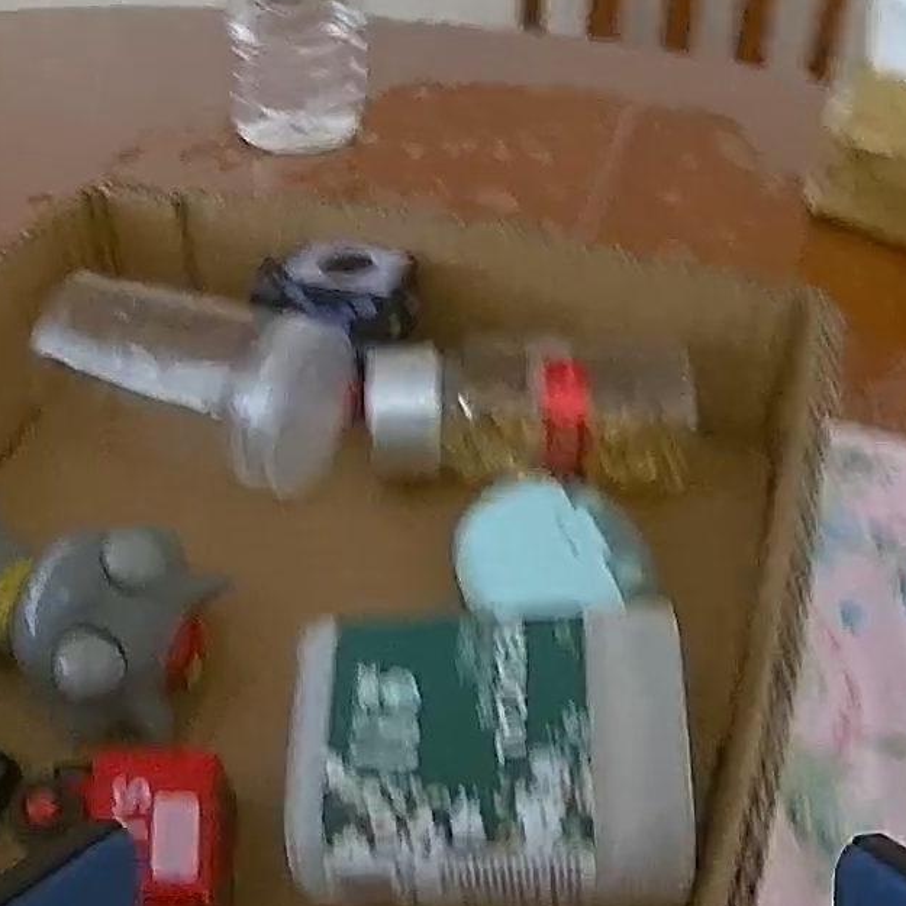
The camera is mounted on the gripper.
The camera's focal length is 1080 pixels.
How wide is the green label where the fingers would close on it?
Around 0.054 metres
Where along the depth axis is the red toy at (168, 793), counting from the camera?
Around 0.231 metres
